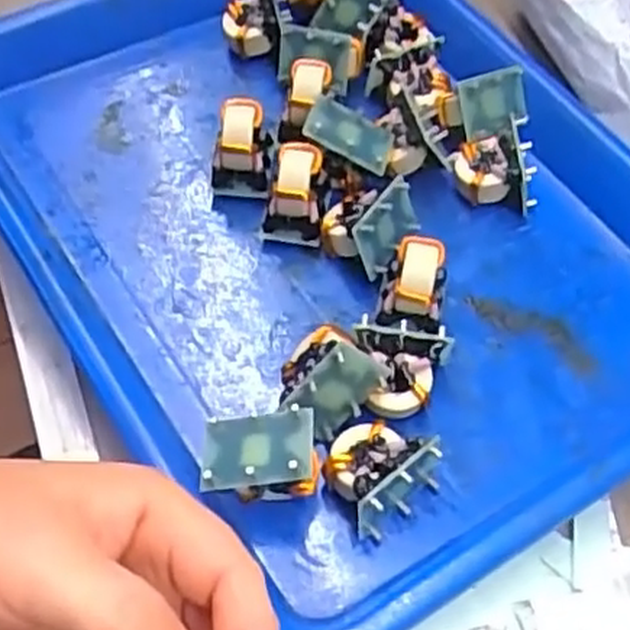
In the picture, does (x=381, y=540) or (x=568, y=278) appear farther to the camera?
(x=568, y=278)

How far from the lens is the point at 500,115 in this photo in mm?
394

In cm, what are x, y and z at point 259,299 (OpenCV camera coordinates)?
(-2.3, -0.6, 36.0)

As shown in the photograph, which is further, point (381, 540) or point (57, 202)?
point (57, 202)

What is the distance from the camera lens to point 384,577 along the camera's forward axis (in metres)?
0.291

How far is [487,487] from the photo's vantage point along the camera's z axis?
311mm

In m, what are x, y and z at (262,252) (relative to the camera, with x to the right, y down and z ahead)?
(-0.023, -0.027, 0.376)

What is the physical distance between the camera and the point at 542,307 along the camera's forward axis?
364mm

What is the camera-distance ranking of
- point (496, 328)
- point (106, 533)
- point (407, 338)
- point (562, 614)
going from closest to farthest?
point (106, 533)
point (562, 614)
point (407, 338)
point (496, 328)

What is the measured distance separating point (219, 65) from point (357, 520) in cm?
25.2

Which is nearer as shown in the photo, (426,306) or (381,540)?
(381,540)

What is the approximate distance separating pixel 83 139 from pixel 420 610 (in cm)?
27.0

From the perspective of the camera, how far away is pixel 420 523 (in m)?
0.306

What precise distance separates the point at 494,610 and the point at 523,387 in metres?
0.093

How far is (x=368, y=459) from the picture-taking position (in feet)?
0.969

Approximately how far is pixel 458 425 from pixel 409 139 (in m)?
0.132

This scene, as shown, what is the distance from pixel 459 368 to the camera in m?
0.343

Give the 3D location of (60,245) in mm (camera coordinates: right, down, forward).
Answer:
(-106, -28, 363)

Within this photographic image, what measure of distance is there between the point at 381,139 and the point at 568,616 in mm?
216

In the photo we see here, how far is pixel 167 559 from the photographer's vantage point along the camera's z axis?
222mm

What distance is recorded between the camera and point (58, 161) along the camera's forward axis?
1.321 feet

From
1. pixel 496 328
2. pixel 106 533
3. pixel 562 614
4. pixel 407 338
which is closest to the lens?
pixel 106 533

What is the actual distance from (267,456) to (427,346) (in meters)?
0.077
